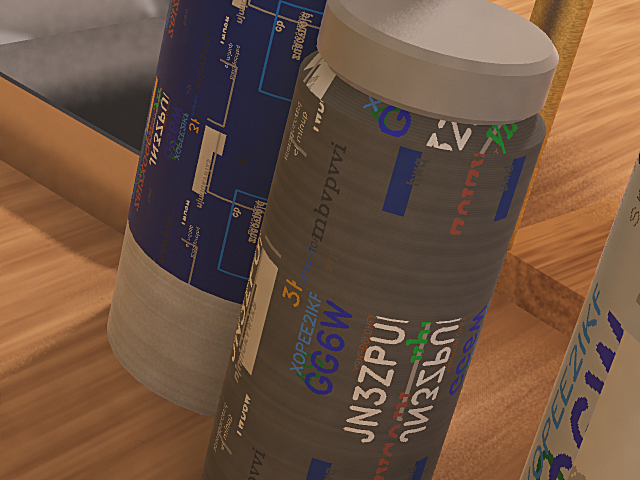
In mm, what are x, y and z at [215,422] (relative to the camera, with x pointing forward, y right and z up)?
(390, -28, -49)

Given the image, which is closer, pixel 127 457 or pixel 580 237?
pixel 127 457

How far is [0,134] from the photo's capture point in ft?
1.799

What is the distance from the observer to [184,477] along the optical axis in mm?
406

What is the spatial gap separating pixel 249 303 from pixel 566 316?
0.196m

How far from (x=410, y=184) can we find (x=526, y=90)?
34 mm

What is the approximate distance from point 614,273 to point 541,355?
0.796 ft

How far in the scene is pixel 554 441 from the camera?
0.293 m

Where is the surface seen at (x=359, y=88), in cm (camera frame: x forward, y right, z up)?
(32.8, 0.9, 3.4)

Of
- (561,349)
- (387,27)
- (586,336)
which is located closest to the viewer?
(586,336)

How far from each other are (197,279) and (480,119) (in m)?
0.123

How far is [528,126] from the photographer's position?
13.37 inches

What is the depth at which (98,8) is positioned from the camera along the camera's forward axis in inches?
26.97

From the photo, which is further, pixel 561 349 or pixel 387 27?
pixel 561 349

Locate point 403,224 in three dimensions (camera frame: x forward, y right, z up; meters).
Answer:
(0.332, 0.019, 0.004)

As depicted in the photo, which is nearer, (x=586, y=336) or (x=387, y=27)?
(x=586, y=336)

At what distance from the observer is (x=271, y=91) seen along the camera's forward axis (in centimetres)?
38.8

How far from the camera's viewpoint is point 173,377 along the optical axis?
43.4 cm

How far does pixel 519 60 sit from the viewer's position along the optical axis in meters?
0.327

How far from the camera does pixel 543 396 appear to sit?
49.1 centimetres

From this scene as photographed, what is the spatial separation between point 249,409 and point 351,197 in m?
0.068

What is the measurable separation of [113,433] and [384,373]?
10.2cm

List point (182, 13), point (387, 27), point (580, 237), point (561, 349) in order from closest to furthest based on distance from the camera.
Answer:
1. point (387, 27)
2. point (182, 13)
3. point (561, 349)
4. point (580, 237)
